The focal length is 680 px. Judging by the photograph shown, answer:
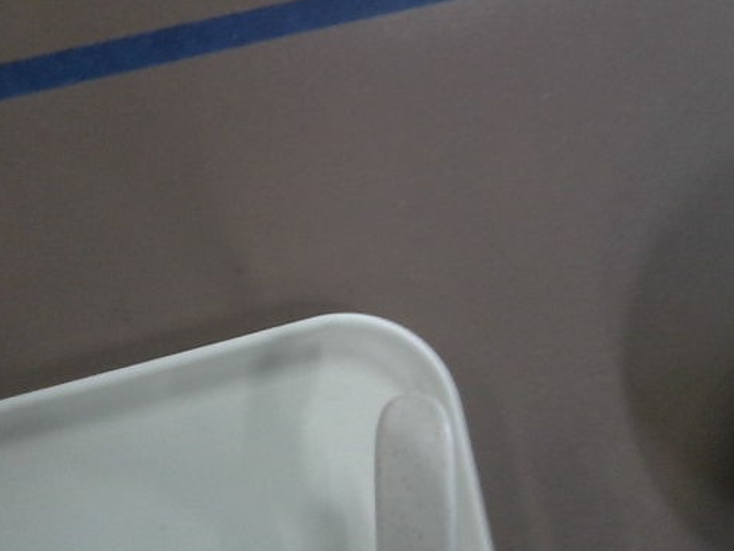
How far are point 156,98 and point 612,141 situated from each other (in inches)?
5.73

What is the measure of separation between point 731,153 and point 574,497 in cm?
12.7

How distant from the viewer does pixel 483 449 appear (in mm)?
208

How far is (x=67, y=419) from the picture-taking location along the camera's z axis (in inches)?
7.38

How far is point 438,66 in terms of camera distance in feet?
0.711

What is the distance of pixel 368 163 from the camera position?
0.211 metres

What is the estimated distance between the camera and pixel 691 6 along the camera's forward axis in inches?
9.12

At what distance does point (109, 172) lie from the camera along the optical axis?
0.653 ft

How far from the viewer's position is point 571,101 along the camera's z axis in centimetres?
22.2

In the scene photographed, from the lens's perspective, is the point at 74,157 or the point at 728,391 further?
the point at 728,391

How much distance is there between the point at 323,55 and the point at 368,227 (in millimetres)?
55

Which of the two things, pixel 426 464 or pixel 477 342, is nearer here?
pixel 426 464

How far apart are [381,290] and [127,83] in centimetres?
9.8

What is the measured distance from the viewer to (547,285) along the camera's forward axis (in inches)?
8.49

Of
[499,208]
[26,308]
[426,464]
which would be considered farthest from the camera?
[499,208]

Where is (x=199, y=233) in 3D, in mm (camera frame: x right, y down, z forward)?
(-50, -13, 201)

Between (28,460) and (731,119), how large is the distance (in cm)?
24.6

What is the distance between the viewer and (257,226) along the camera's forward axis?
20.4 cm

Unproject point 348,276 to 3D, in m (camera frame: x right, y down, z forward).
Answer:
(-0.006, 0.000, 0.207)

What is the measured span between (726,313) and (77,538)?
21.2cm

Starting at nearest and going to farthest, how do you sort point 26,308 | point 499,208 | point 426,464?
point 426,464 → point 26,308 → point 499,208

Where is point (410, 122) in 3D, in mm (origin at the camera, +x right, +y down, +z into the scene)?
(14, -48, 214)
